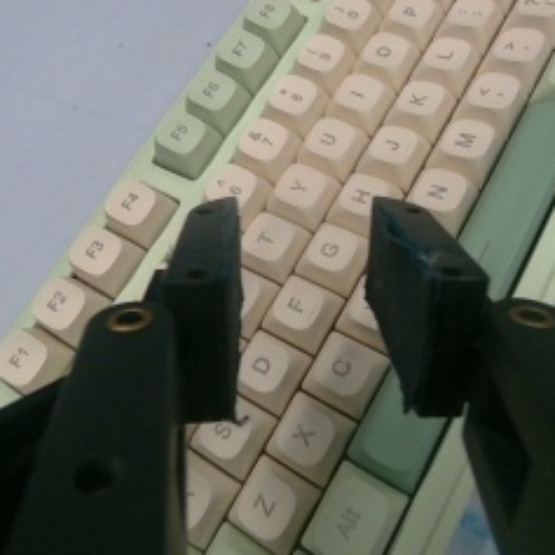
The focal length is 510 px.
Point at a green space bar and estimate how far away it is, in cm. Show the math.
Location: (499, 230)
Edge pixels: (490, 180), (546, 208)
Span in the image = sqrt((546 - 490)^2 + (208 - 180)^2) = 63 px
Actual span ≈ 1.7 cm
Depth = focal length * actual span / span in the image = 510 * 1.7 / 63 = 13.8 cm
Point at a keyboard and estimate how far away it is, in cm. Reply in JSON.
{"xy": [446, 101], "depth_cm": 15.5}
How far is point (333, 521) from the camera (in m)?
0.12
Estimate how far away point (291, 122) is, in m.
0.16
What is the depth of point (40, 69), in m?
0.27
